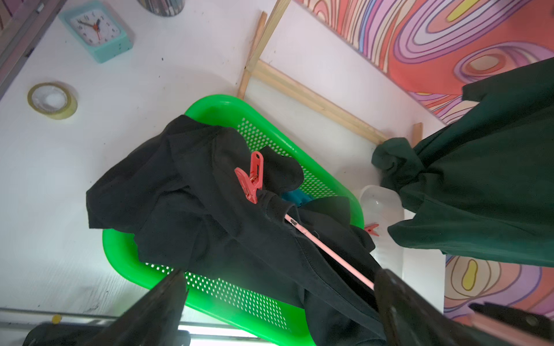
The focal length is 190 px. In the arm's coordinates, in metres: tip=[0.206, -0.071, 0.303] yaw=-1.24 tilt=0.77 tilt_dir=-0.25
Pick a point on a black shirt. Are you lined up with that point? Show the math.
Black shirt: pixel (194, 210)
Going straight down, the gripper lands at: (212, 229)
Gap right in the image ≈ -0.025 m
Gap up in the image ≈ 0.026 m
Image right, in the arm's axes = (cos(yaw), sin(yaw)) = (cos(-1.24), sin(-1.24)) = (0.325, -0.946)
Image up, in the arm's axes = (-sin(yaw), cos(yaw)) = (0.946, 0.325)
Move = gap right × image right + gap up × image up = -0.025 × (0.325, -0.946) + 0.026 × (0.946, 0.325) = (0.016, 0.032) m
Goal = tip + move = (0.206, -0.071) + (0.016, 0.032) = (0.222, -0.039) m
Distance to move = √(0.016² + 0.032²) = 0.036 m
Lined up (within 0.02 m)? 0.036 ≥ 0.02, so no
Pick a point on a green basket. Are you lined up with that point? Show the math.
Green basket: pixel (215, 104)
Going straight down, the gripper lands at: (212, 229)
Gap right in the image ≈ -0.003 m
Gap up in the image ≈ 0.171 m
Image right, in the arm's axes = (cos(yaw), sin(yaw)) = (cos(-1.24), sin(-1.24)) = (0.325, -0.946)
Image up, in the arm's axes = (-sin(yaw), cos(yaw)) = (0.946, 0.325)
Move = gap right × image right + gap up × image up = -0.003 × (0.325, -0.946) + 0.171 × (0.946, 0.325) = (0.161, 0.058) m
Goal = tip + move = (0.206, -0.071) + (0.161, 0.058) = (0.367, -0.013) m
Distance to move = √(0.161² + 0.058²) = 0.171 m
Lined up (within 0.02 m)? 0.171 ≥ 0.02, so no
